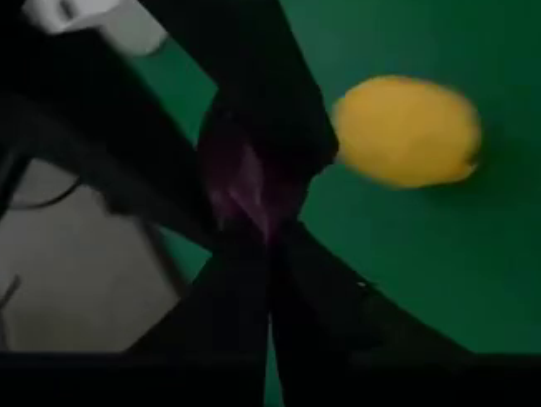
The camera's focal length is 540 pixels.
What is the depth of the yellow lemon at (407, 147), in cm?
23.8
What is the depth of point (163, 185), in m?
0.125
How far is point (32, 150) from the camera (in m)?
0.126
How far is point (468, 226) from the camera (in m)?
0.244
